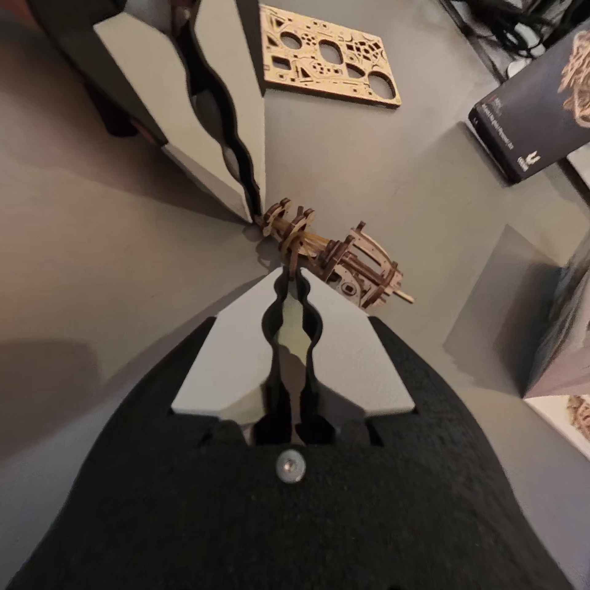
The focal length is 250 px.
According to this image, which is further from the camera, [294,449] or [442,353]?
[442,353]

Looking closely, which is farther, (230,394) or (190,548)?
(230,394)

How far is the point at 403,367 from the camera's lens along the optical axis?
7.5 centimetres

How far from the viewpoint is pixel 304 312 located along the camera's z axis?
105 mm

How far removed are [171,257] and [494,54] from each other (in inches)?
19.65

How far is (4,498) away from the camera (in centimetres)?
10.7

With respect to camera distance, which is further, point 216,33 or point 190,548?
point 216,33

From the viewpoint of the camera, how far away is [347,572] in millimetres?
38

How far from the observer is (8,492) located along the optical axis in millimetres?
108

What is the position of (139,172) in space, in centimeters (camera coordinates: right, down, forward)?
(-10.0, -7.8, 15.8)

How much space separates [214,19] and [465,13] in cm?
44.4

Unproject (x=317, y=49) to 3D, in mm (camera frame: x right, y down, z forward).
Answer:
(21, -229, 230)

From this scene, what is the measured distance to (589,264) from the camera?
0.176 meters

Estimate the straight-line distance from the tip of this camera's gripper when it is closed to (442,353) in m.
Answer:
0.137

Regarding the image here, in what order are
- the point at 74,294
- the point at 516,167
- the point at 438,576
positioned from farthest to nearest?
the point at 516,167
the point at 74,294
the point at 438,576

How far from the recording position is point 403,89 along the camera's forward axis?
261mm

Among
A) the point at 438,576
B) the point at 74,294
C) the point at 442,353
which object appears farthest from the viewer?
the point at 442,353

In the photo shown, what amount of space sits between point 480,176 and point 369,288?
229 millimetres

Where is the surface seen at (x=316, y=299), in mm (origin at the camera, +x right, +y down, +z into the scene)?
(9, 2, 106)

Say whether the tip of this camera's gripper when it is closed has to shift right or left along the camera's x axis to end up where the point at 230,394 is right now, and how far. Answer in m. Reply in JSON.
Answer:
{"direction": "left", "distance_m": 0.017}

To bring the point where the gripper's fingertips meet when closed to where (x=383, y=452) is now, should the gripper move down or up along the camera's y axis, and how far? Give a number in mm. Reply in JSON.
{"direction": "down", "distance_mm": 48}

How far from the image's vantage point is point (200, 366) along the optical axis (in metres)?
0.075

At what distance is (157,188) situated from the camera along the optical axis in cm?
15.9

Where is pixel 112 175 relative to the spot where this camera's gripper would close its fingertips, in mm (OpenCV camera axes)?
(-112, -59, 1)

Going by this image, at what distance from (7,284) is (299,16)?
0.316 metres

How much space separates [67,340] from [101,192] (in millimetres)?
88

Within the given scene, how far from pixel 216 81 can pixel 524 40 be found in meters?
0.488
